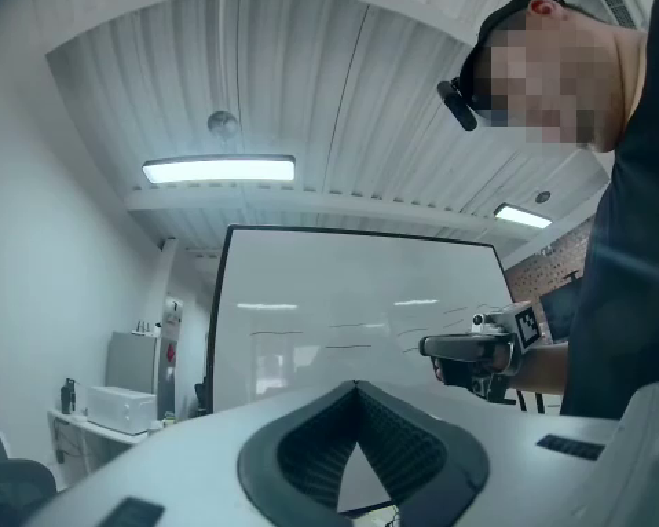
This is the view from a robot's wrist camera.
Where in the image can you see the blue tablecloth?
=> Not found
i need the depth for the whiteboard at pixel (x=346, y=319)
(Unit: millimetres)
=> 611 mm
